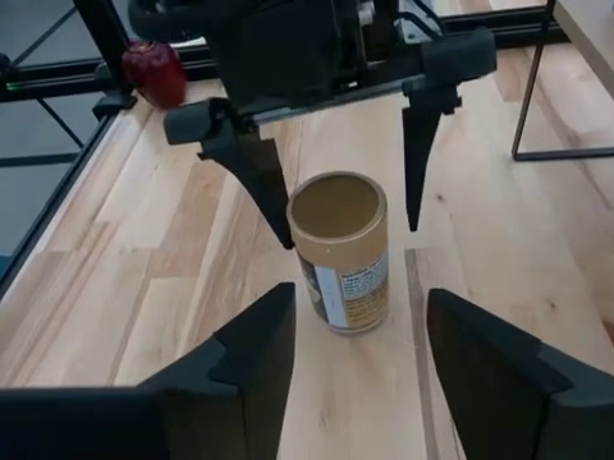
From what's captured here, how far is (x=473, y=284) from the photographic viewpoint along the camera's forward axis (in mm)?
318

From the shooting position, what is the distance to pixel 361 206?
250mm

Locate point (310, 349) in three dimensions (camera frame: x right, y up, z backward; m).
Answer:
(0.003, -0.088, -0.306)

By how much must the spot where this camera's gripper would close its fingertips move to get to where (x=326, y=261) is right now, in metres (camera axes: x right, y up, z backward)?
(-0.004, 0.002, -0.128)

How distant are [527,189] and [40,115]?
2.53 meters

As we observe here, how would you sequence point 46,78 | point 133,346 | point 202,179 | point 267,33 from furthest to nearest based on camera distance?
point 46,78 > point 202,179 > point 133,346 > point 267,33

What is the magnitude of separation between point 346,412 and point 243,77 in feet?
0.70

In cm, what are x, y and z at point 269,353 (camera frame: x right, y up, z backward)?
(-0.6, -2.2, -7.3)

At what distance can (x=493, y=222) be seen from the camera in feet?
1.16

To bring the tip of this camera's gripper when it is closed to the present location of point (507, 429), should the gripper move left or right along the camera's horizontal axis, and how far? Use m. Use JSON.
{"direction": "right", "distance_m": 0.018}

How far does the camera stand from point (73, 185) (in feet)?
1.60

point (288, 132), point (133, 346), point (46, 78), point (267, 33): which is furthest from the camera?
point (46, 78)

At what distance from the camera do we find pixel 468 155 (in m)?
0.41

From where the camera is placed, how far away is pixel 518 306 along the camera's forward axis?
30.0 centimetres

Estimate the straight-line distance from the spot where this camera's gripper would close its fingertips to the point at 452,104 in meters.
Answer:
0.13

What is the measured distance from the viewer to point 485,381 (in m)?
0.07

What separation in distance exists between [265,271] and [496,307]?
188mm

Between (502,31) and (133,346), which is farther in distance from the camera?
(502,31)

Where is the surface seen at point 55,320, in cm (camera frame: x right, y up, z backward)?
(-21.4, -7.7, -36.2)

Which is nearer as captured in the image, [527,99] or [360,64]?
[360,64]

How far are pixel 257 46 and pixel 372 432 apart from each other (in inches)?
9.14

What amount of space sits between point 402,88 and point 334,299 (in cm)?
13.3

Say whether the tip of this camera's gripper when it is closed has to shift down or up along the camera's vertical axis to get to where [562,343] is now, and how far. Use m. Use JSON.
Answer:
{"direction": "down", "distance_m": 0.059}

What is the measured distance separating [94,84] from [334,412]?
589mm

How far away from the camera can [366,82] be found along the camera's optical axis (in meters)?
0.22

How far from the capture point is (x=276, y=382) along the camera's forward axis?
0.08m

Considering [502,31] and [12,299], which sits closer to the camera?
[12,299]
